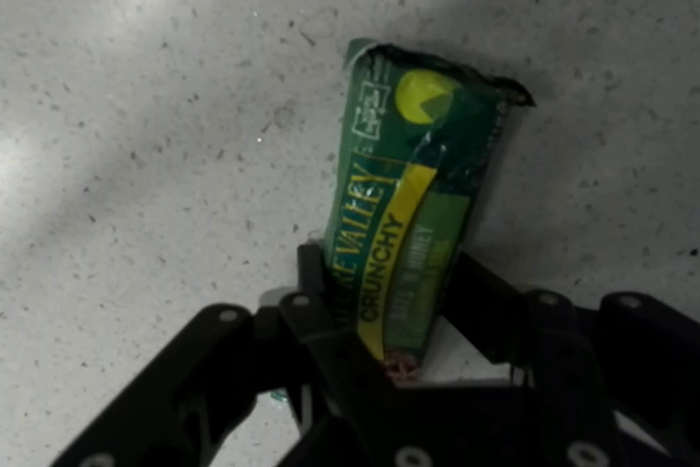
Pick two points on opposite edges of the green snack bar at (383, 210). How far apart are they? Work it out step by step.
Real size ≈ 7.6 cm
Edge pixels: (340, 314), (447, 60)
Apparent size = √((447 - 340)² + (314 - 60)²) = 276 px
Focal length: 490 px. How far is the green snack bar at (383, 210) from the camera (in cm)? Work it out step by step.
Distance = focal length × real size / apparent size = 490 × 7.6 / 276 = 13.5 cm
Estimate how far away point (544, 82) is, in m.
0.14
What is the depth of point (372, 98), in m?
0.12
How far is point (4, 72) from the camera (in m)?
0.16
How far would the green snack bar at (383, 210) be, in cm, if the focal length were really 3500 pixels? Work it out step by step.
Distance = focal length × real size / apparent size = 3500 × 7.6 / 276 = 96.4 cm
